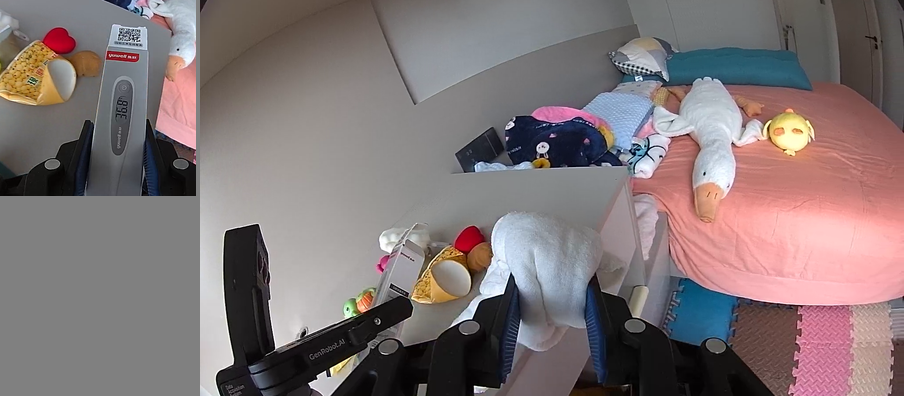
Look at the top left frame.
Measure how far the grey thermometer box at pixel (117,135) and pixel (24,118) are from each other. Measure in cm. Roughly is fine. 15 centimeters or so.
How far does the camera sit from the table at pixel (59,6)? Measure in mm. The camera is 365 millimeters from the table at pixel (59,6).
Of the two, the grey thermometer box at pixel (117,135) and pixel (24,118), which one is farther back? I think pixel (24,118).
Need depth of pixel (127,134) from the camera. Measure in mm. Pixel (127,134) sits about 98 millimeters away.
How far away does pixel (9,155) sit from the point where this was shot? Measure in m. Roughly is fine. About 0.18 meters from the camera.
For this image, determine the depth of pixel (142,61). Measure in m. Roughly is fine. Depth: 0.12 meters.
